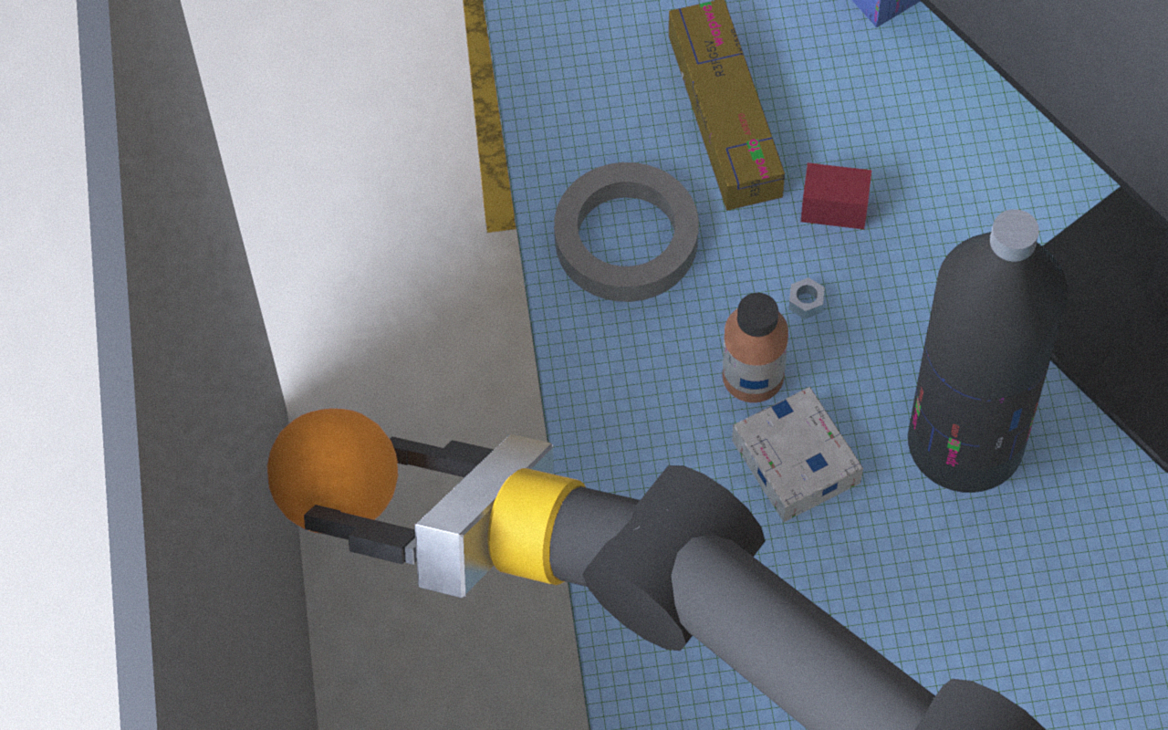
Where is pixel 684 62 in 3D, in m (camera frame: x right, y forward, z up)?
(0.080, 2.171, 0.241)

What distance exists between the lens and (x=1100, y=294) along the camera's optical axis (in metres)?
2.09

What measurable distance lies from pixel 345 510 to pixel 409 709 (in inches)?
42.50

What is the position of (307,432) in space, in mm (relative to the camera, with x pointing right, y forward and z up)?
(-175, 1727, -42)

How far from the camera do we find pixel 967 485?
2.02 metres

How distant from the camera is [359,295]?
2995mm

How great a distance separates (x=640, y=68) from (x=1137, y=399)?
18.98 inches

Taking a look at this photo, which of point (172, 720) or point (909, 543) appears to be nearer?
point (172, 720)

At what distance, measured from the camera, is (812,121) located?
7.154 ft

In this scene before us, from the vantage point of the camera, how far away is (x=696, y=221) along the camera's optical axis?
2112mm

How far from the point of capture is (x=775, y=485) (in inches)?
78.80

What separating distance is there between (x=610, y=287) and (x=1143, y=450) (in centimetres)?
41.9

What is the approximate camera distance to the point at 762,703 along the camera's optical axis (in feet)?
6.41

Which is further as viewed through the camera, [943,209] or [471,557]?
[943,209]

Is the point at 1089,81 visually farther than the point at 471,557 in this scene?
Yes

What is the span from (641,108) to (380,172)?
91.9 cm

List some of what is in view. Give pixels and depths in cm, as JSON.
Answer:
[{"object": "block", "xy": [836, 195], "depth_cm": 210.5}, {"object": "bottle", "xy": [755, 349], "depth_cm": 199.7}]

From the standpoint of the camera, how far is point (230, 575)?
2.04 metres
